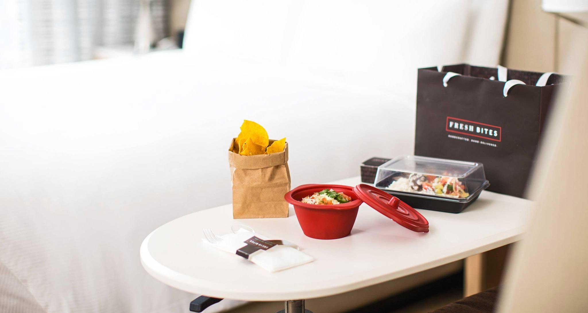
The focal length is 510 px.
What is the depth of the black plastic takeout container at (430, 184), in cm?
104.6
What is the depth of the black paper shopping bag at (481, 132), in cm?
112.5
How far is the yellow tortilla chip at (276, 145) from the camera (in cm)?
96.3
